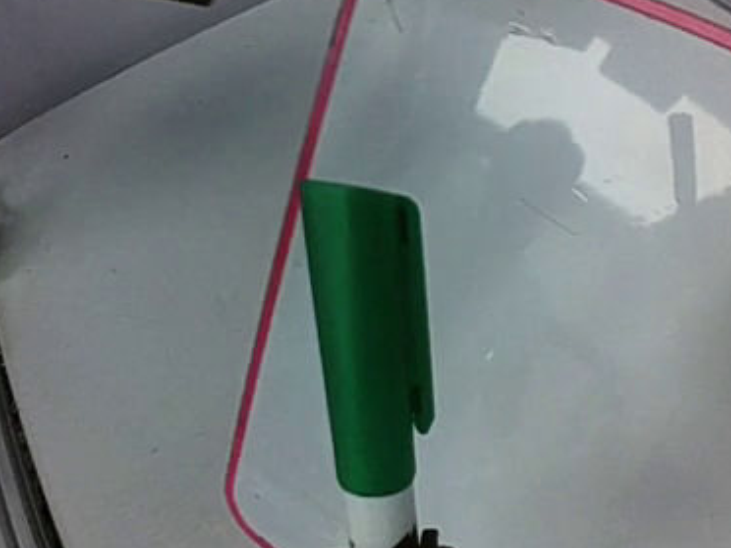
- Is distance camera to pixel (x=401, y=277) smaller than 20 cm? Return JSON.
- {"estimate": true}
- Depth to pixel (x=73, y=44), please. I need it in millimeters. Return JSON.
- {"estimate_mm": 593}
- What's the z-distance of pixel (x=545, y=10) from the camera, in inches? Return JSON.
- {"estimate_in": 7.3}
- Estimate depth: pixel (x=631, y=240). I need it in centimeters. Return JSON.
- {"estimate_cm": 18.9}
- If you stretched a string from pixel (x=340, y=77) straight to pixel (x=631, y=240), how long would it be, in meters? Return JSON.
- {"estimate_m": 0.116}
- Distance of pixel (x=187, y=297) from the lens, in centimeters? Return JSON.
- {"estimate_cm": 46.1}
